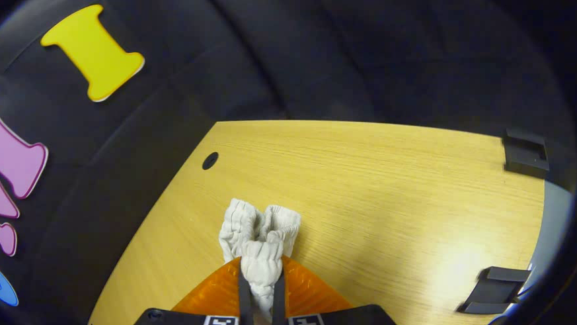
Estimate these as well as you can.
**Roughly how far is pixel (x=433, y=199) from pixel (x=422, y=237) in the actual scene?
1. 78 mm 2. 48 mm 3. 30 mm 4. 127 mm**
2. 48 mm

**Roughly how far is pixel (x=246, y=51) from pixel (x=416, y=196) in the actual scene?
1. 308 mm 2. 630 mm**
2. 630 mm

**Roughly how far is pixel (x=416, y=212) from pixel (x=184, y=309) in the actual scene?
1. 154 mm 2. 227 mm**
2. 227 mm

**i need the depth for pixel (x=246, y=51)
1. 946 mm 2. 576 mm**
2. 576 mm

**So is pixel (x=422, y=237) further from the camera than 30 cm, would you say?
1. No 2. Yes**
1. No

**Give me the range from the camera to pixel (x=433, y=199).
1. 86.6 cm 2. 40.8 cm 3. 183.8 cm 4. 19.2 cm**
4. 19.2 cm

